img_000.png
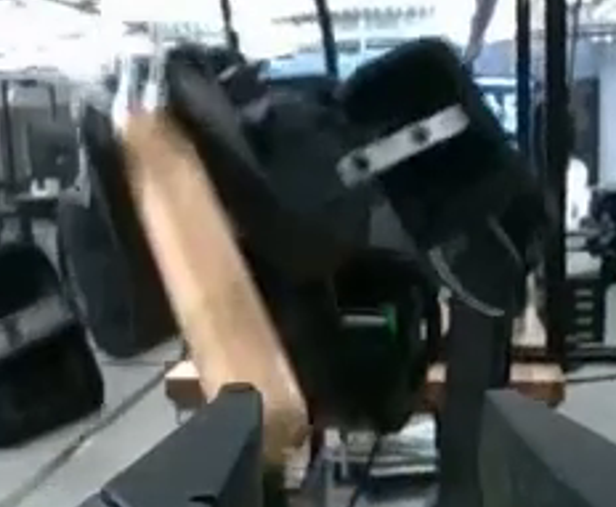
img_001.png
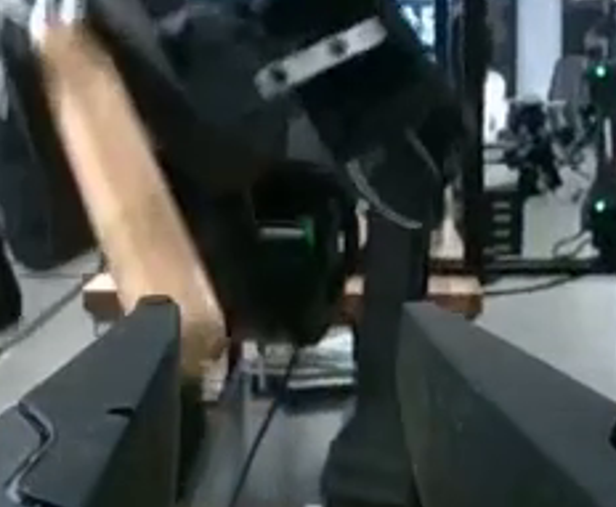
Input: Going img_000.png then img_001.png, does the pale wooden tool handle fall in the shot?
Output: No
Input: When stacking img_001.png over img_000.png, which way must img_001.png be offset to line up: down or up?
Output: Down
